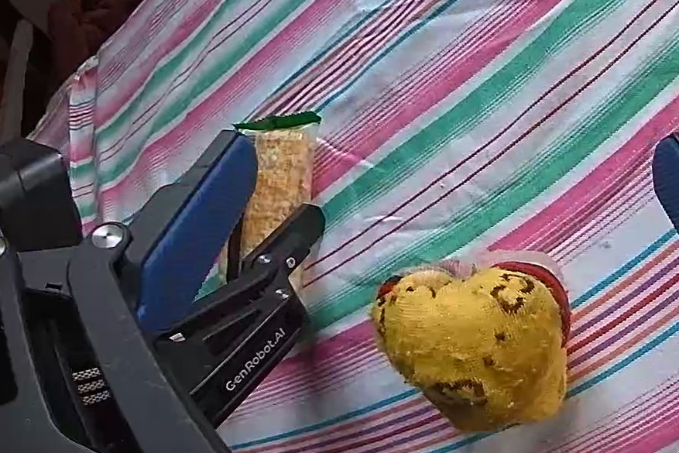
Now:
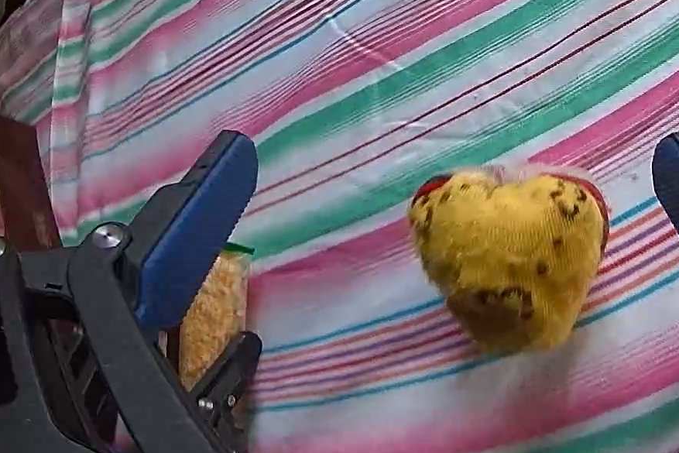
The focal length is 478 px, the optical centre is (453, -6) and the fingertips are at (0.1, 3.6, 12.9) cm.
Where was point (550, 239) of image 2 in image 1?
[493, 334]
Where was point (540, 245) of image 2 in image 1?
[483, 341]
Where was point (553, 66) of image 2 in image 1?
[512, 145]
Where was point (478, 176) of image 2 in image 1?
[429, 274]
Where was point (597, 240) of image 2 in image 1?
[553, 324]
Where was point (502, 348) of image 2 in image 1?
[474, 430]
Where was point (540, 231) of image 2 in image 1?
[482, 327]
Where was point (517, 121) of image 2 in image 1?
[484, 205]
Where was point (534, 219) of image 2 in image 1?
[475, 316]
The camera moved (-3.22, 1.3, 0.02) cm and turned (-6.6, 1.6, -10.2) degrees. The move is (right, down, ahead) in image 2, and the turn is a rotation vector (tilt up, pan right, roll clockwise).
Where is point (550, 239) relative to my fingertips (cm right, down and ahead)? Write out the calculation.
Same point in image 1: (493, 334)
Lens distortion: too large to triangulate
Estimated depth ≈ 11.0 cm
Right of the camera ≈ 2.5 cm
Down from the camera ≈ 6.3 cm
From the fingertips = (right, down, depth) − fingertips = (2.5, 6.3, 11.0) − (0.1, 3.6, 12.9) = (2.4, 2.7, -1.9) cm
If I closed now, would that point be between the fingertips? no
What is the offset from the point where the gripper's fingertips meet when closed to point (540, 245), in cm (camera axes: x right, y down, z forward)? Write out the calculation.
Same point in image 1: (483, 341)
Lens distortion: too large to triangulate
Estimated depth ≈ 10.9 cm
Right of the camera ≈ 2.2 cm
Down from the camera ≈ 6.4 cm
From the fingertips = (right, down, depth) − fingertips = (2.2, 6.4, 10.9) − (0.1, 3.6, 12.9) = (2.1, 2.8, -2.0) cm
If I closed now, would that point be between the fingertips? no
